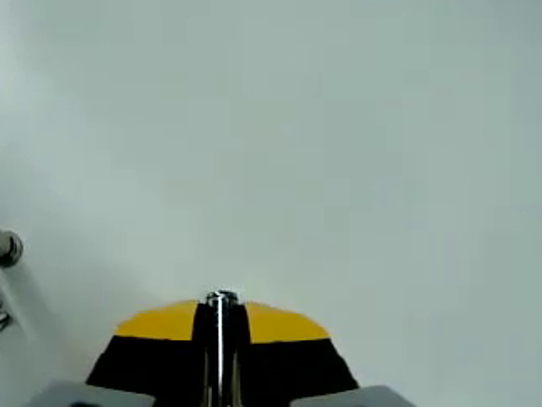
Are the camera and the point at (x=464, y=356) separated by more than 21 cm?
=> No.
Do you think the point at (x=482, y=192) or the point at (x=457, y=302) is closer to the camera?
=> The point at (x=457, y=302).
Find the distance between the point at (x=357, y=246) and the camera.
=> ~14.8 cm.
Find the real distance, not the image one, between the point at (x=394, y=2) and the point at (x=357, y=246).
=> ~22.7 cm.
How far from the camera would you say the point at (x=409, y=352) is?
=> ~12.7 cm.
I'd like the distance from the camera to the point at (x=394, y=2).
=> ~25.5 cm.
